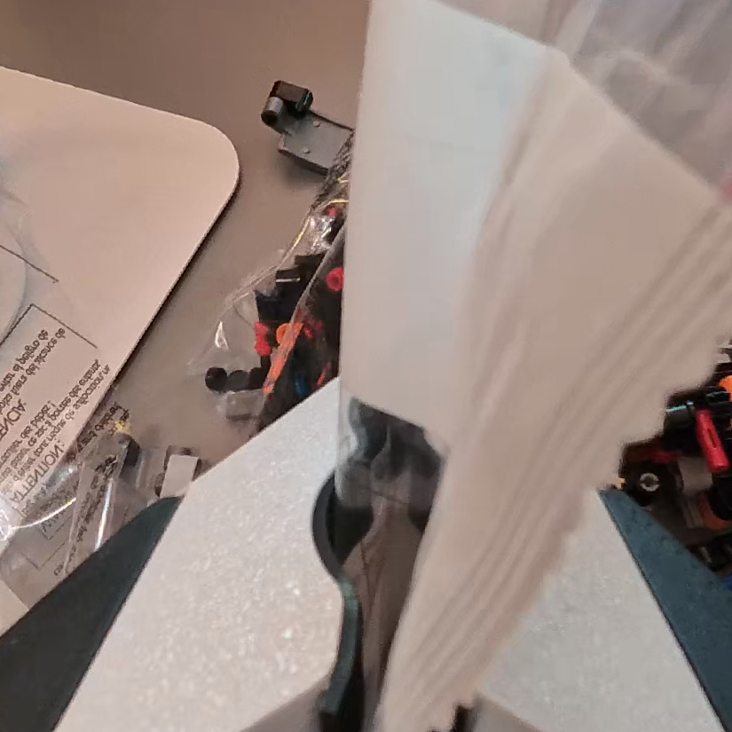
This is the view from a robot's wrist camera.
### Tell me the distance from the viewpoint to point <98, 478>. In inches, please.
8.8 inches

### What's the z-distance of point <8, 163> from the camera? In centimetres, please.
29.5 centimetres

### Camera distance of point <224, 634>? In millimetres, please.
73 millimetres

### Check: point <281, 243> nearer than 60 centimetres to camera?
yes

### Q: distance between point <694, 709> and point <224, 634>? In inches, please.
1.9 inches

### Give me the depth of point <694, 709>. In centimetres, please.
6.3 centimetres

